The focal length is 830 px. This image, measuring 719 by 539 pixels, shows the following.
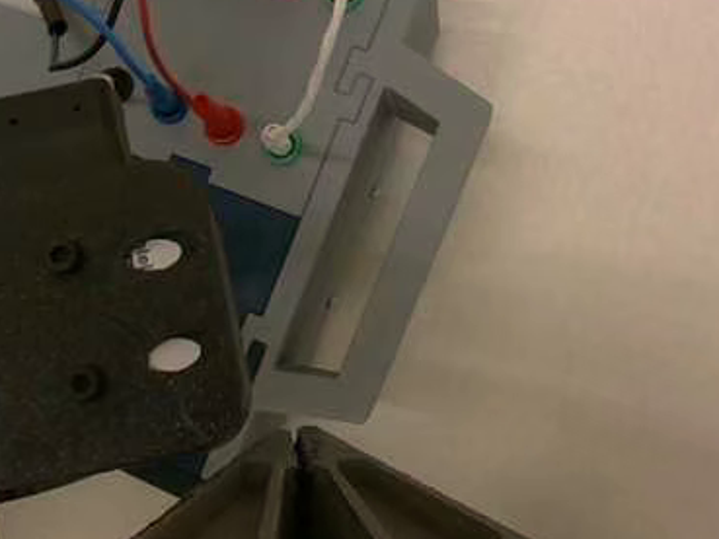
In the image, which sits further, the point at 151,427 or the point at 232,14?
the point at 232,14

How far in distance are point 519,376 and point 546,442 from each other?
3.0 cm

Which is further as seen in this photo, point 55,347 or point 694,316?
point 694,316

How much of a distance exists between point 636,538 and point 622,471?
0.028 m

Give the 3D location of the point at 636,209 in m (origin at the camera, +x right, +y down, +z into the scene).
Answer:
(0.112, -0.024, 0.362)

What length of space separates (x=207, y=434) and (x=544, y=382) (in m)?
0.264

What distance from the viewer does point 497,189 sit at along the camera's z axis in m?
0.369

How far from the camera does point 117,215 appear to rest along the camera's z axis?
0.121 metres

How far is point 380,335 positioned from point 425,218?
0.042 meters

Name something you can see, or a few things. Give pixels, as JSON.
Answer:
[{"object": "wires", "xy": [147, 4]}]

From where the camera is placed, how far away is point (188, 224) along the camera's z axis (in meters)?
0.122

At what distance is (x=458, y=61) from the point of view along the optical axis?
1.231 feet

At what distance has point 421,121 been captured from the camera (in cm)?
30.5

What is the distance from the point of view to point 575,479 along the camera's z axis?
357 millimetres

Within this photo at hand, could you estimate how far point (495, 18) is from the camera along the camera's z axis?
375 mm

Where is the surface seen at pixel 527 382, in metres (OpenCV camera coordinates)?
(0.070, 0.049, 0.362)

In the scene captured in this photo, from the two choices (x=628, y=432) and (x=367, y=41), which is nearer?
(x=367, y=41)

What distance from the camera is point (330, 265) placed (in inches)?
12.49
